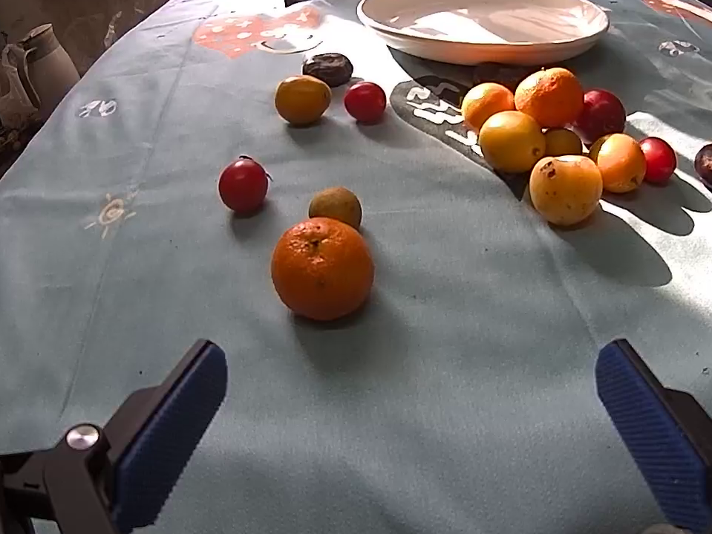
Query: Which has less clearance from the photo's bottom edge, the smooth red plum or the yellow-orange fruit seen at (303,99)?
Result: the smooth red plum
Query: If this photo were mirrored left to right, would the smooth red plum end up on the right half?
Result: yes
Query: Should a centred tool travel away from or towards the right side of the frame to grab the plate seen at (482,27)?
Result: towards
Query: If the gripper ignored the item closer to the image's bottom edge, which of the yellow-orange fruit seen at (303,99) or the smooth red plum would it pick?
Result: the yellow-orange fruit
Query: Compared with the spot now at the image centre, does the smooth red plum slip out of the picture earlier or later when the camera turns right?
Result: earlier
